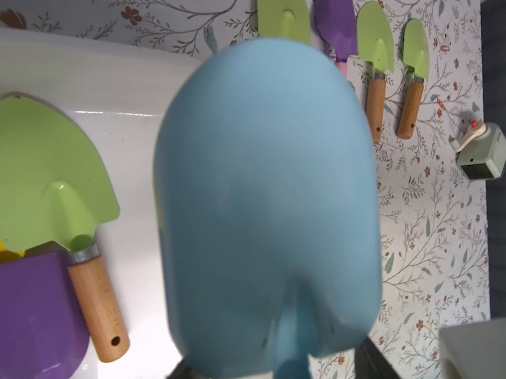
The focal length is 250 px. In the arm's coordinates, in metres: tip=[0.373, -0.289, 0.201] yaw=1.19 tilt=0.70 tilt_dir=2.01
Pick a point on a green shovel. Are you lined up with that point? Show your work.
Green shovel: pixel (37, 175)
Where the gripper would land if lowered straight down: (281, 347)
Error right in the image ≈ -0.104 m
Error up in the image ≈ 0.071 m
Image right, in the arm's axes = (cos(yaw), sin(yaw)) = (cos(1.19), sin(1.19)) = (0.372, 0.928)
Image up, in the arm's axes = (-sin(yaw), cos(yaw)) = (-0.928, 0.372)
Move = error right * image right + error up * image up = -0.104 * (0.372, 0.928) + 0.071 * (-0.928, 0.372) = (-0.105, -0.070) m
Target = tip + move = (0.373, -0.289) + (-0.105, -0.070) = (0.268, -0.359) m
Length of the move = sqrt((-0.105)^2 + (-0.070)^2) = 0.126 m
Lined up (within 0.02 m)? 0.126 >= 0.02, so no
